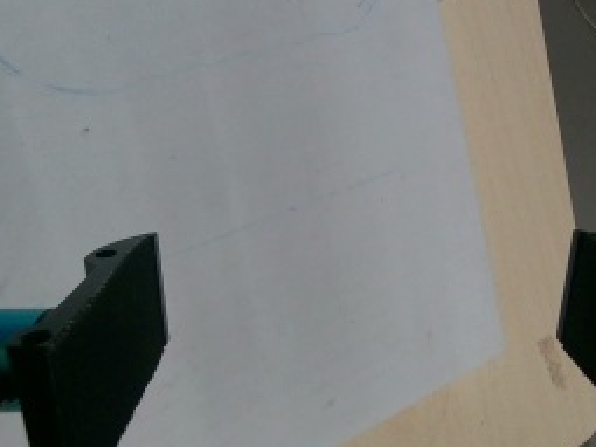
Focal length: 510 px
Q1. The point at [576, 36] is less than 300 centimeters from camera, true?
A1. Yes

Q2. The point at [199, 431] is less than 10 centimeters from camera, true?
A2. No

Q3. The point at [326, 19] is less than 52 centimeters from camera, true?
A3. Yes

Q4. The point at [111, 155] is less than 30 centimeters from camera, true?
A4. Yes

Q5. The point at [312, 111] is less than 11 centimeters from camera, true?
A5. No

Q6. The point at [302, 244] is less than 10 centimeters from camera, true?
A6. No

